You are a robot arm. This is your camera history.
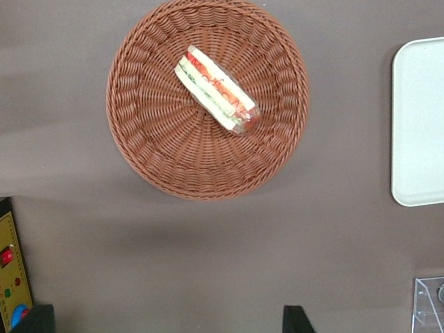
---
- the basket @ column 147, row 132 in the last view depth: 611 mm
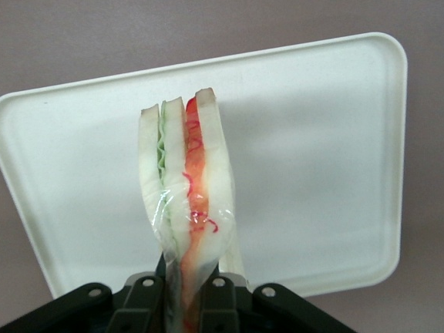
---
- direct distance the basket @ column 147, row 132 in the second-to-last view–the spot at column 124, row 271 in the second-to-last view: 257 mm
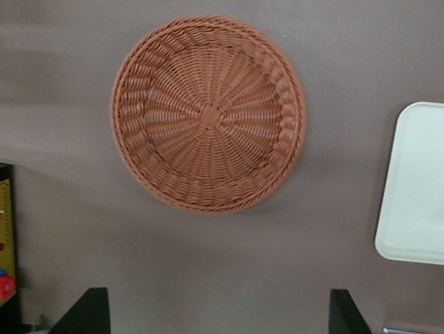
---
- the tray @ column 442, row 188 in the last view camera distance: 583 mm
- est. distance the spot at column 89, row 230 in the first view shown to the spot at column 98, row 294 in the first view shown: 126 mm
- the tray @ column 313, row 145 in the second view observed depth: 294 mm
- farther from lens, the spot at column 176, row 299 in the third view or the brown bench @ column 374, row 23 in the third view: the spot at column 176, row 299 in the third view
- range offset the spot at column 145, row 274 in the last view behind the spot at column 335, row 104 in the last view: 127 mm
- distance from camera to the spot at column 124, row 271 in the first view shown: 677 mm
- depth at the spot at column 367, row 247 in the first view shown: 690 mm
